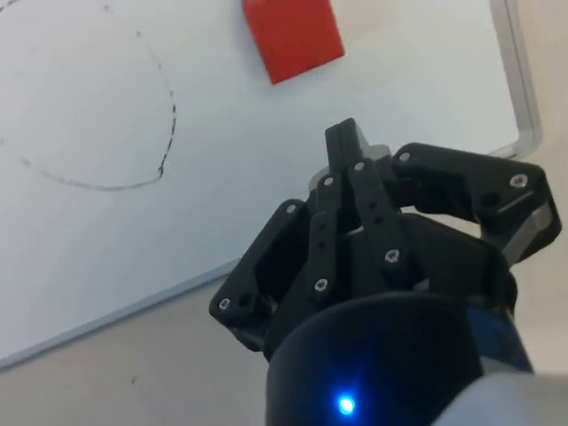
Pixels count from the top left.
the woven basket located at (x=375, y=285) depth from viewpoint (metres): woven basket not visible
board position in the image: (x=267, y=177)
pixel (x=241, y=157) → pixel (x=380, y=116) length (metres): 0.100
